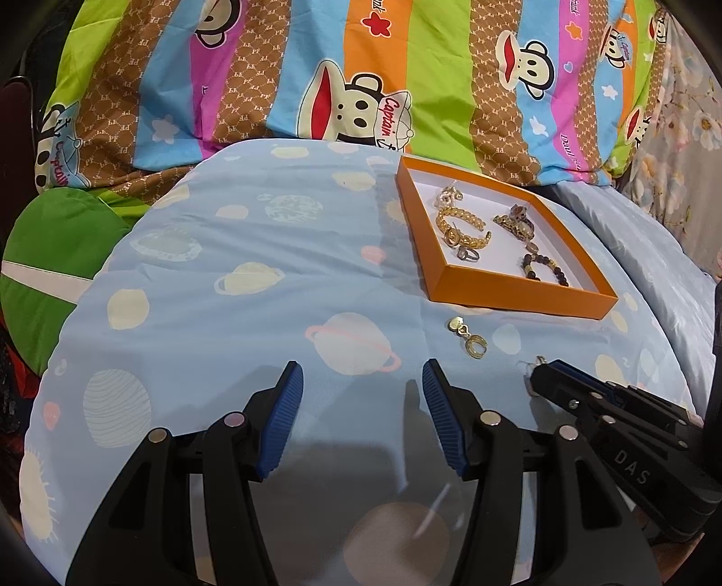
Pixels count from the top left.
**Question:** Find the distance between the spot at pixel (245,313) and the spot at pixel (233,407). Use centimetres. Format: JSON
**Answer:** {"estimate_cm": 6}

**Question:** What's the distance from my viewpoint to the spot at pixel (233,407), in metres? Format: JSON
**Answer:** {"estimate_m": 0.11}

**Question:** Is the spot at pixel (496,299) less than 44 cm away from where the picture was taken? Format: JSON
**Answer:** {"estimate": true}

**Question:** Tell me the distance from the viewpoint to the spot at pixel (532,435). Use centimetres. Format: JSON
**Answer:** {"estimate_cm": 7}

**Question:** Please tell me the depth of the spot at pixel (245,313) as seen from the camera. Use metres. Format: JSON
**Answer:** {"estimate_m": 0.15}

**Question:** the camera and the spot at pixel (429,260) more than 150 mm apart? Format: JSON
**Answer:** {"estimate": true}

